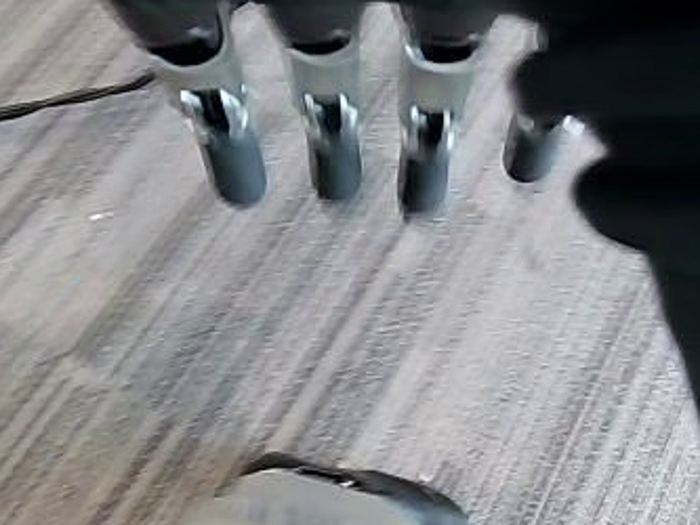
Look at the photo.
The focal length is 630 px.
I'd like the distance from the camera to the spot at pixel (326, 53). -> 14.0 cm.
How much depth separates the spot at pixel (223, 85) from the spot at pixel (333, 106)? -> The spot at pixel (333, 106) sits 4.7 cm further back.
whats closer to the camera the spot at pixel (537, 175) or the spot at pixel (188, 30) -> The spot at pixel (188, 30) sits closer.
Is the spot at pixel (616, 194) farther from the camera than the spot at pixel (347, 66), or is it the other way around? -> The spot at pixel (347, 66) sits farther back.
